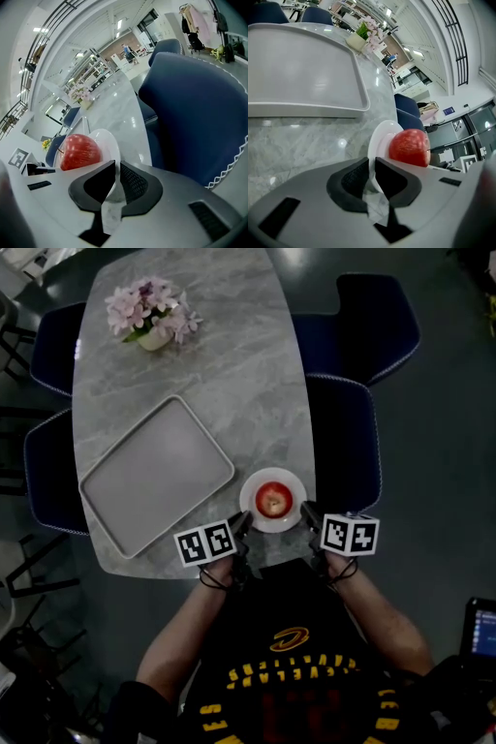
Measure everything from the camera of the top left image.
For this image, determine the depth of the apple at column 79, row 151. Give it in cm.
Around 10.3 cm.
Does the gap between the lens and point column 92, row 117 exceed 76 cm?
No.
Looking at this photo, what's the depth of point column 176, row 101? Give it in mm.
Around 159 mm.
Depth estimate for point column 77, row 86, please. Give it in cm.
Around 45.3 cm.
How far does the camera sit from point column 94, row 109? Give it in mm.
Around 423 mm.
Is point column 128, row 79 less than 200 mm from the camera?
No.
